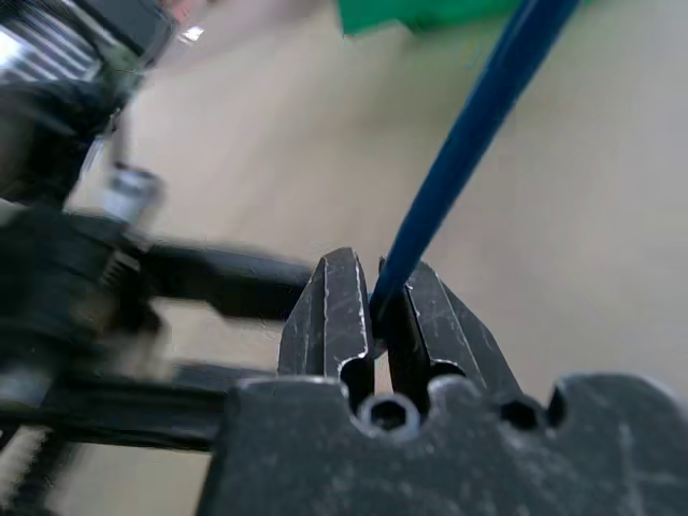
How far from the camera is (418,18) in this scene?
0.762 feet

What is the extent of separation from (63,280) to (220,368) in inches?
1.67

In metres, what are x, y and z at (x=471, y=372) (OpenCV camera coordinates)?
(0.020, 0.017, 0.063)

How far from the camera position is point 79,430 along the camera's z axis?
9.2cm

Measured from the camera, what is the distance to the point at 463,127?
0.060 m

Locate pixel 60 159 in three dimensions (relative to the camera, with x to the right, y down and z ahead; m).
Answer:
(-0.086, -0.030, 0.130)

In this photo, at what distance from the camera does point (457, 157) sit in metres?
0.062

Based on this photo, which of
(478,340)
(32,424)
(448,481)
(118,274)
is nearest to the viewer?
(448,481)

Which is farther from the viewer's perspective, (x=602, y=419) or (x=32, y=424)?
(x=32, y=424)

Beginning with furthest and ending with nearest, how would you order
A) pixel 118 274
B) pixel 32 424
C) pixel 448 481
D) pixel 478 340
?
pixel 118 274 > pixel 32 424 > pixel 478 340 > pixel 448 481

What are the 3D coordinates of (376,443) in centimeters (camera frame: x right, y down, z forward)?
(0.4, 2.0, 4.6)

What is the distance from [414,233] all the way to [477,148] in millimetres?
16

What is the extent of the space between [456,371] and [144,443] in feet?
0.231

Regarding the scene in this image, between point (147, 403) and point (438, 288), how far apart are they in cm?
6.8

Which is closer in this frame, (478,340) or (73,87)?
(478,340)

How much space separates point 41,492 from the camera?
0.304ft

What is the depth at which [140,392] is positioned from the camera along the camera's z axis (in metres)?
0.094

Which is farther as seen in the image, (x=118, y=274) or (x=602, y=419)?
(x=118, y=274)

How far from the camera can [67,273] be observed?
0.100m

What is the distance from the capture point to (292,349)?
2.63 inches

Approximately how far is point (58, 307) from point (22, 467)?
43 mm

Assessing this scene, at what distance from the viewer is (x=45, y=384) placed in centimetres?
9.2
